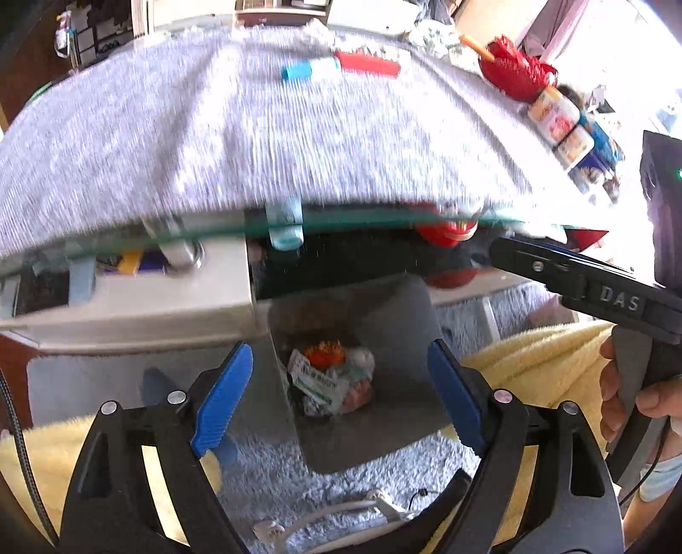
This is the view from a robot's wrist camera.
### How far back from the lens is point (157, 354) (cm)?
Roughly 38.9 cm.

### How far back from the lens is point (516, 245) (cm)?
Roughly 12.1 cm.

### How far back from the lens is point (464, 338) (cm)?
Roughly 55.9 cm.

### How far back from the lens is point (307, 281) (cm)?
Roughly 30.2 cm.

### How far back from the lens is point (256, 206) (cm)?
Roughly 12.6 cm.

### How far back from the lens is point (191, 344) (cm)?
Roughly 39.3 cm.

